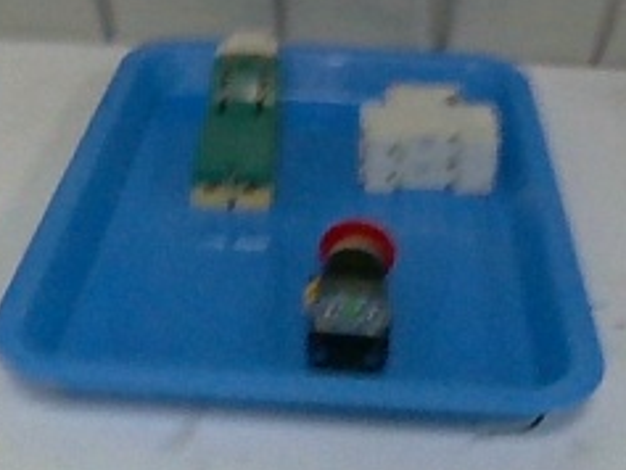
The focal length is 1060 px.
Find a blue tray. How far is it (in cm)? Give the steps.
Pixel: (114, 307)
Edge pixels: (50, 209), (574, 249)
Size in the image = √((574 - 50)² + (249 - 209)²) = 526 px
Real size ≈ 26.0 cm
Depth = focal length · real size / size in the image = 1060 · 26.0 / 526 = 52.4 cm
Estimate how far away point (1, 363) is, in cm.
44.1
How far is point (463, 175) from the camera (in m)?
0.611
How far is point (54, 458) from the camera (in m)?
0.432
